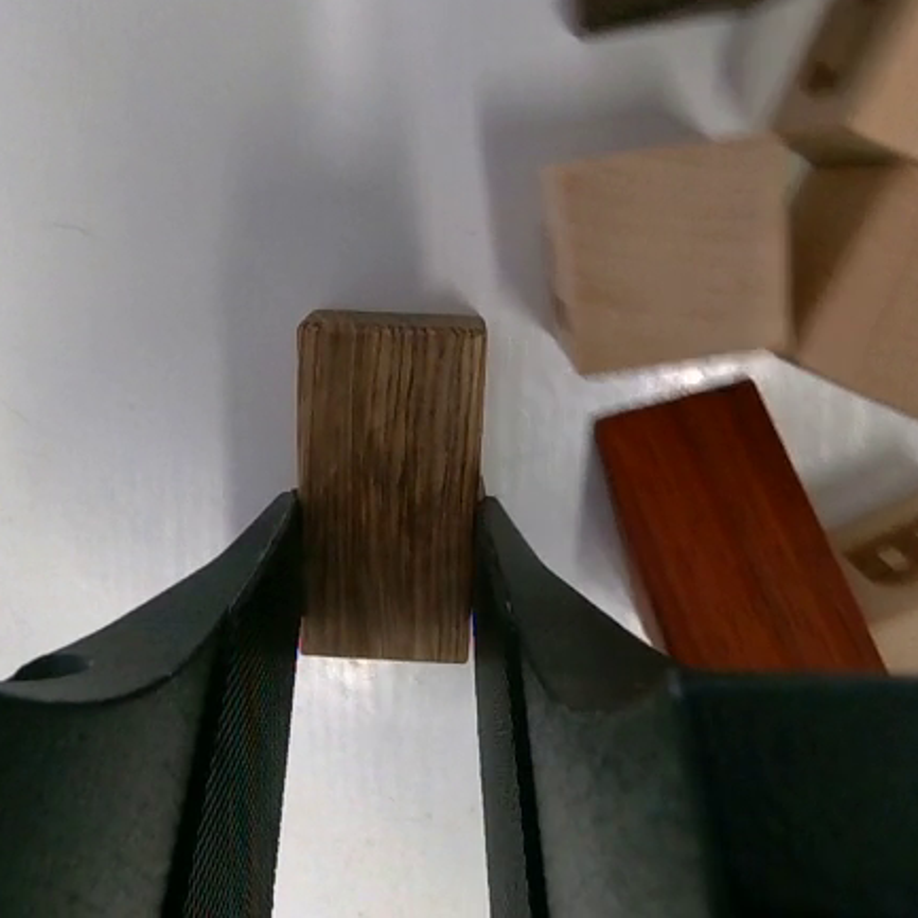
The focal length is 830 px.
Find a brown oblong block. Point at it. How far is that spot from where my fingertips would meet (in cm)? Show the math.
Where the fingertips would meet: at (389, 513), depth ~ 14.9 cm
Brown oblong block: at (738, 579), depth ~ 12.9 cm
Ahead = object depth - fingertip depth = 12.9 - 14.9 = -2.0 cm
Right of the fingertips ~ 5.5 cm
Down from the fingertips ~ 0.8 cm
Straight-line distance = sqrt(ahead**2 + right**2 + down**2) = sqrt((-2.0)**2 + 5.5**2 + 0.8**2) = 5.9 cm
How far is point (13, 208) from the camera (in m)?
0.139
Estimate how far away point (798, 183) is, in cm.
13.4
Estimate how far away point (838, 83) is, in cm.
11.2
